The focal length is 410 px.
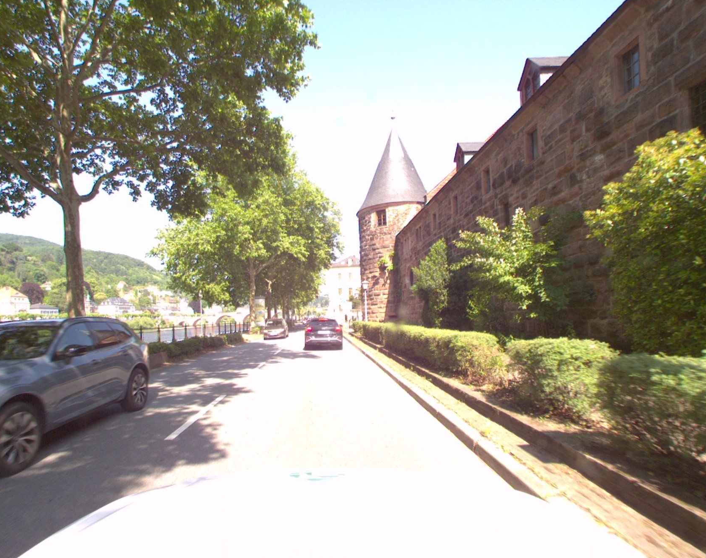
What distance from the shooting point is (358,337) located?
80.7 feet

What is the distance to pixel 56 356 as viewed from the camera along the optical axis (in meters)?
4.95

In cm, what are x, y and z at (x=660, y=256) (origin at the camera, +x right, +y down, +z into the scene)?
(533, -36, 773)

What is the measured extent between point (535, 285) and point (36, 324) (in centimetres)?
1235

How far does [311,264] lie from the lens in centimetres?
4587

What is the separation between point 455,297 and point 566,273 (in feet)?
24.6

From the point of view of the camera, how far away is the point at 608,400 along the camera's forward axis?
3.48 metres

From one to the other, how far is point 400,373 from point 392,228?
30.7 m

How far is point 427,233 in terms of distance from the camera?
2971 centimetres

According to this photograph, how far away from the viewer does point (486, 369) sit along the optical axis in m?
6.65

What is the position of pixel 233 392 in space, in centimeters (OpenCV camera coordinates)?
(-245, 228, 800)

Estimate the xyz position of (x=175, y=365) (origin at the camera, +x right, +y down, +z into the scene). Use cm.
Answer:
(-646, 309, 1415)

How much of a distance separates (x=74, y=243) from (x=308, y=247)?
28452 mm

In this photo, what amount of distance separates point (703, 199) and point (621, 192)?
2.13m

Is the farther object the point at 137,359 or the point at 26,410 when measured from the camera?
the point at 137,359

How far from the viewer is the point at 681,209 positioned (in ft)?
24.1

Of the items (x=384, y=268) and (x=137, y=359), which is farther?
(x=384, y=268)

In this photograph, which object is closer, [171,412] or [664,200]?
[171,412]

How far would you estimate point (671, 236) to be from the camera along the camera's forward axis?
747cm

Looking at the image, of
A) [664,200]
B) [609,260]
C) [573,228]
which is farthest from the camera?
[573,228]

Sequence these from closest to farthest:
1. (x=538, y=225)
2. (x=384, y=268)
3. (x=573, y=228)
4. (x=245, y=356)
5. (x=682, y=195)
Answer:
(x=682, y=195), (x=573, y=228), (x=538, y=225), (x=245, y=356), (x=384, y=268)

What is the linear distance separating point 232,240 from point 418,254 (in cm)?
1542

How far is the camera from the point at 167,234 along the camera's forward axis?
38.4 metres
